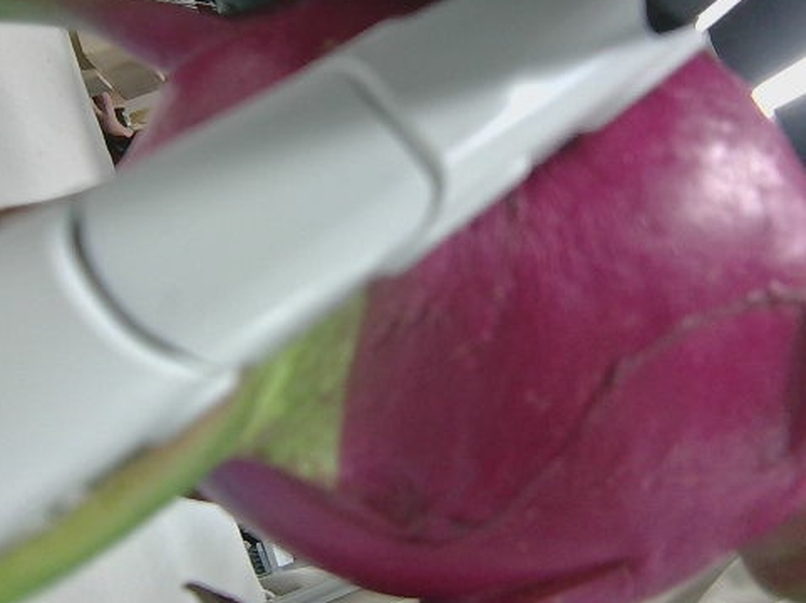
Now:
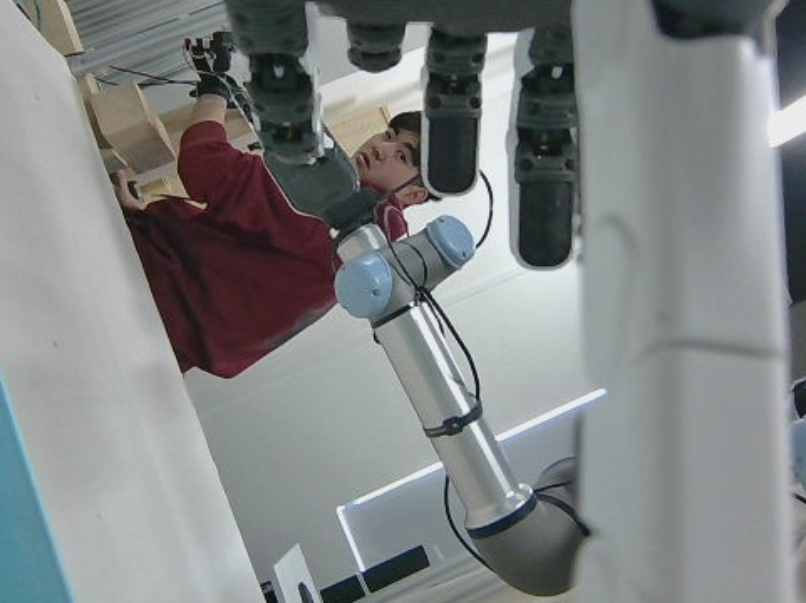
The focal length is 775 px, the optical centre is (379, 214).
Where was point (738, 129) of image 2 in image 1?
moved
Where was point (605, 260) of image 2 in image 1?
moved
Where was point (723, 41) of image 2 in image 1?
moved
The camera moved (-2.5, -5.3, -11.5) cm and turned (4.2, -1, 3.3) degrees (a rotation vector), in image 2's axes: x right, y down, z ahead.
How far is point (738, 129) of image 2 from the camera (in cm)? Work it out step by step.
Match in image 1: it moved, so can't triangulate
Depth by eye ≈ 8.1 cm
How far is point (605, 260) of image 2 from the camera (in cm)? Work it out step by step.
Match in image 1: it moved, so can't triangulate
Depth by eye ≈ 8.9 cm
